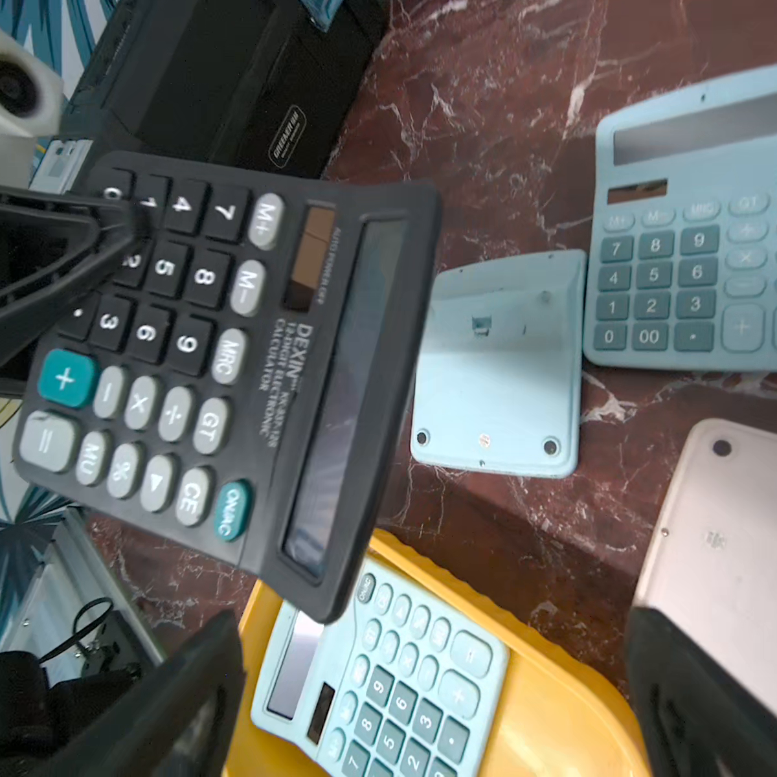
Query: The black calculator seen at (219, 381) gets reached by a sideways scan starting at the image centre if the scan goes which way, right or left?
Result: left
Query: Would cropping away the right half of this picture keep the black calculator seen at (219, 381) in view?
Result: yes
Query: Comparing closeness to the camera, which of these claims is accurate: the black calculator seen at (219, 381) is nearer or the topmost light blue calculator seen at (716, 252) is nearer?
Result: the black calculator is nearer
